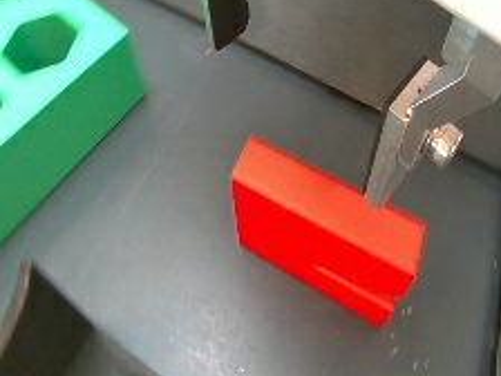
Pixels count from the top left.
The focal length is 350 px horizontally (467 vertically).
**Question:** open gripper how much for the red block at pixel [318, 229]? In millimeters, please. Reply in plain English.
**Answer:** The red block at pixel [318, 229] is approximately 62mm in width.

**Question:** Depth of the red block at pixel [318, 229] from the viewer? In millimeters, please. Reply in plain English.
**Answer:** The red block at pixel [318, 229] lies at roughly 180mm from the camera.

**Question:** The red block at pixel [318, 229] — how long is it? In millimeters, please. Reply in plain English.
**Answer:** The longest side of the red block at pixel [318, 229] is approximately 99mm.

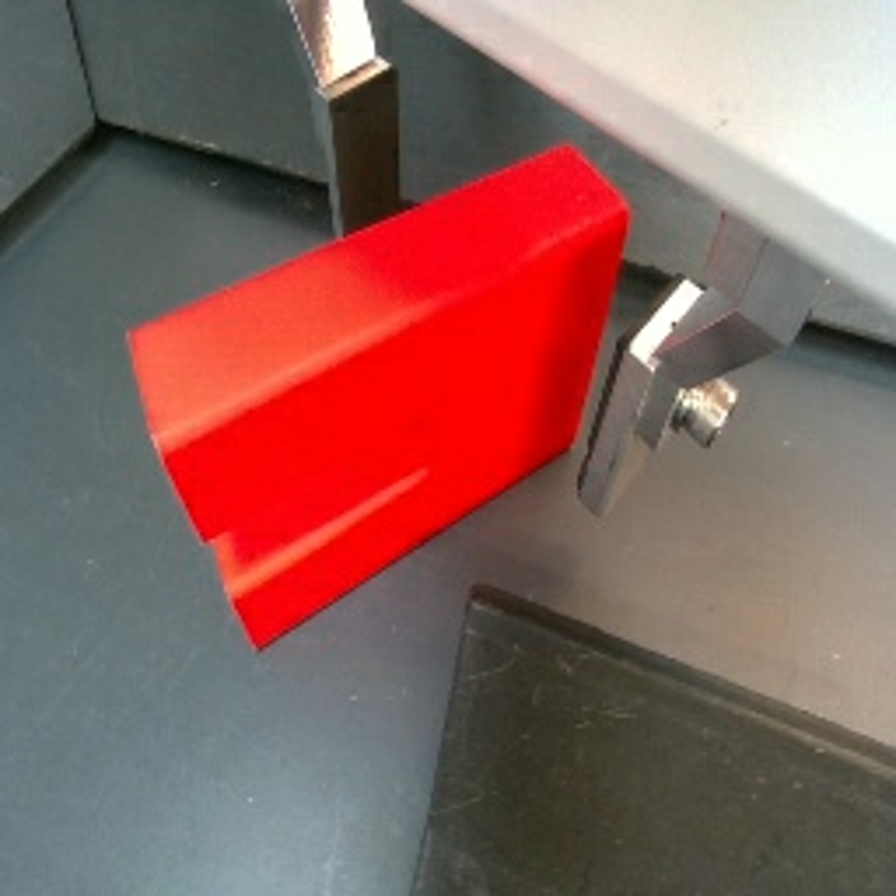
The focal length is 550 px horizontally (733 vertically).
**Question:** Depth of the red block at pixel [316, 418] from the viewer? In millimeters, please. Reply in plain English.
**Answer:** The red block at pixel [316, 418] lies at roughly 102mm from the camera.

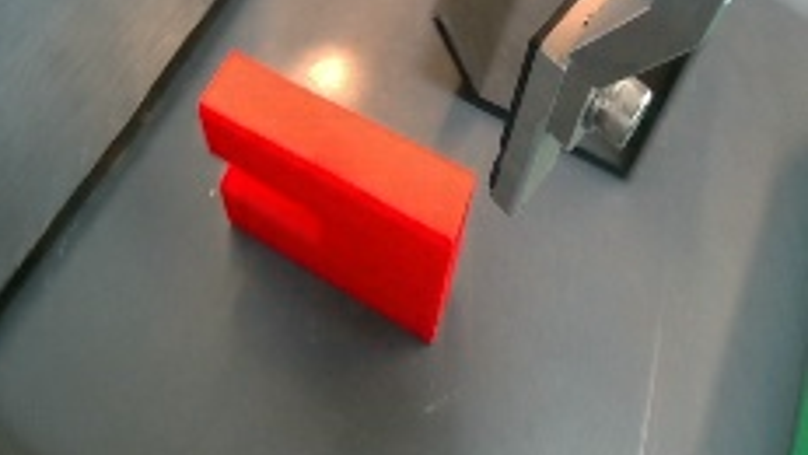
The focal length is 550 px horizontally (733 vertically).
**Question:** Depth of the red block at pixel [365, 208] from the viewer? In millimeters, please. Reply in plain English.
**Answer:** The red block at pixel [365, 208] lies at roughly 189mm from the camera.

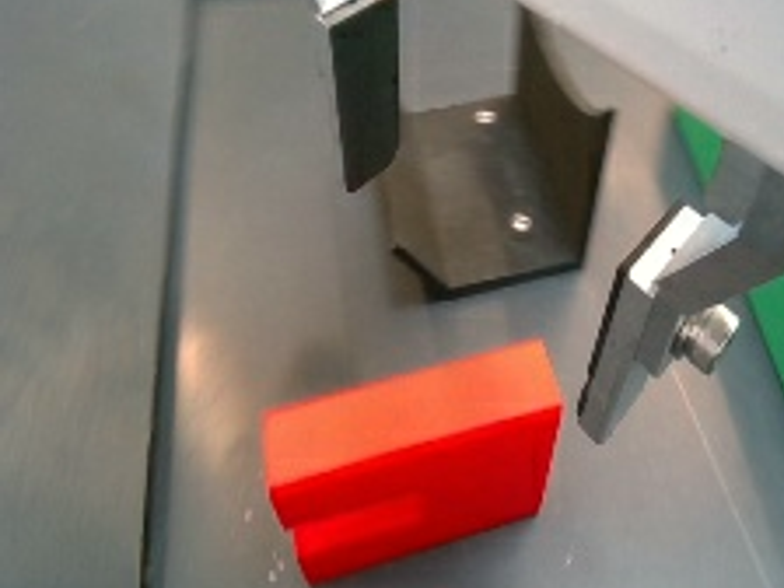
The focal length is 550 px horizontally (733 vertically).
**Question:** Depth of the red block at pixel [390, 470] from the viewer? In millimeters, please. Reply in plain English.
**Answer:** The red block at pixel [390, 470] lies at roughly 185mm from the camera.

